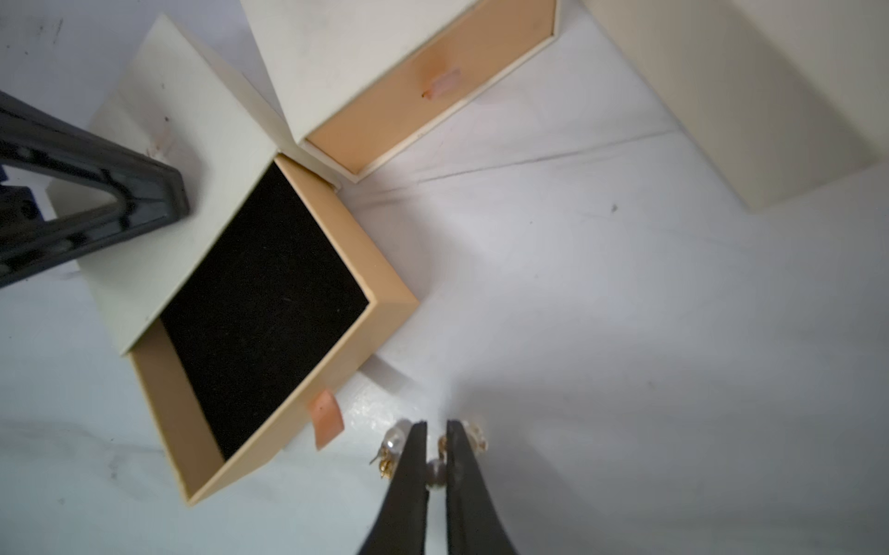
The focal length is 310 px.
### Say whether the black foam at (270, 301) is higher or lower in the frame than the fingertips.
higher

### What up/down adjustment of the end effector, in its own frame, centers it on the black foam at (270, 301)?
up by 2.5 centimetres

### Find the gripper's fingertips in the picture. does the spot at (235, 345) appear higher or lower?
higher

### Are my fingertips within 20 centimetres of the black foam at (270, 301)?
yep

